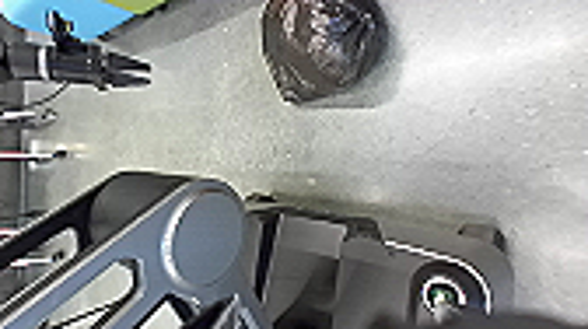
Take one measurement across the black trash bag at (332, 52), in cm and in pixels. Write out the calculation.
Actual size ≈ 31.2 cm
Opposite edges: (264, 52), (383, 52)
Size in the image = 383 − 264 = 119 px
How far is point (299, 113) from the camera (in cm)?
94.6
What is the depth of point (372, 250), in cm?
52.1
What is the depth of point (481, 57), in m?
0.68
